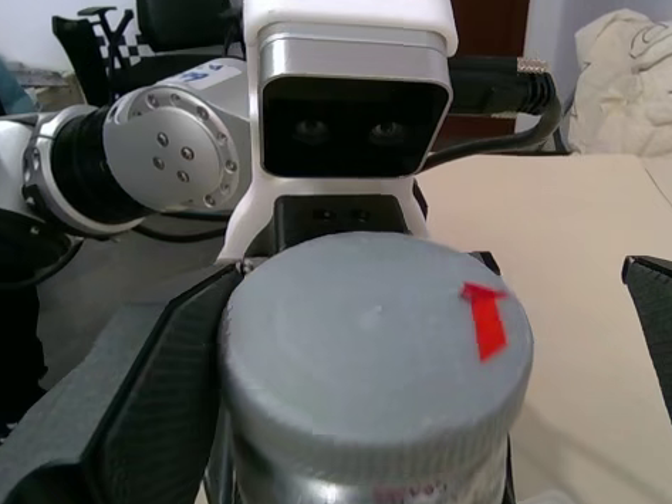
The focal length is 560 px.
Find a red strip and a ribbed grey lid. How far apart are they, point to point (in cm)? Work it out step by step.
Red strip: pixel (483, 300), depth ≈ 8.4 cm
Ribbed grey lid: pixel (357, 378), depth ≈ 7.2 cm
Offset across the image ≈ 2.0 cm
Depth offset = 8.4 - 7.2 = 1.2 cm
Distance = √(offset across the image² + depth offset²) = √(2.0² + 1.2²) = 2.3 cm
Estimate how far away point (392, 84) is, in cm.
11.4
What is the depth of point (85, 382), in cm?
6.1
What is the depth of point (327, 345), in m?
0.076
